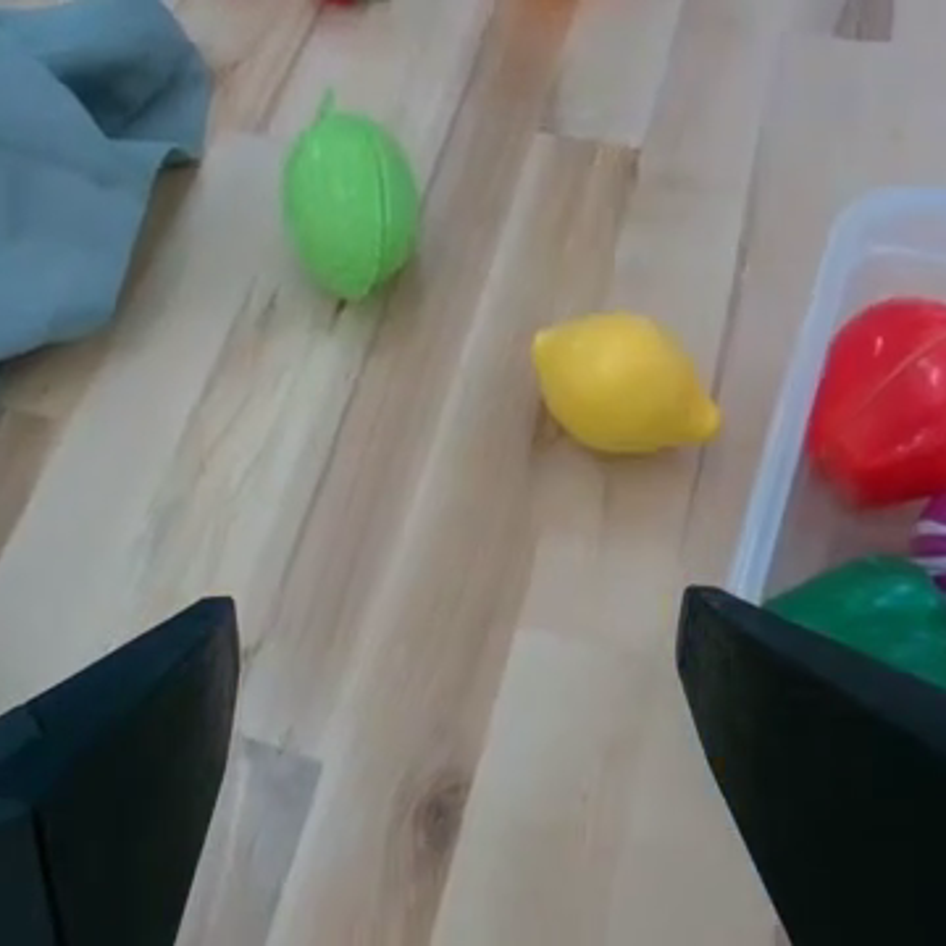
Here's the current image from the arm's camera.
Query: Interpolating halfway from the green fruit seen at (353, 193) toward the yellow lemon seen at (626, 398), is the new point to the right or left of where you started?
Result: right
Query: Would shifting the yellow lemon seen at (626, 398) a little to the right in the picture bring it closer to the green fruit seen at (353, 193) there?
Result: no
